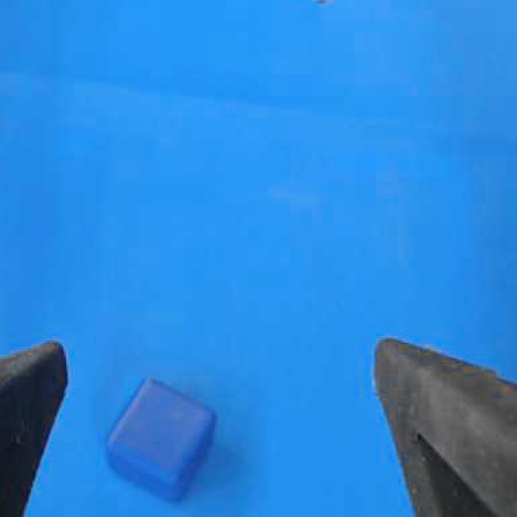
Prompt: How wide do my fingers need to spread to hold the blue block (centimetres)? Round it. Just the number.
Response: 4

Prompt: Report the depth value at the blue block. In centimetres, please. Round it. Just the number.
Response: 40

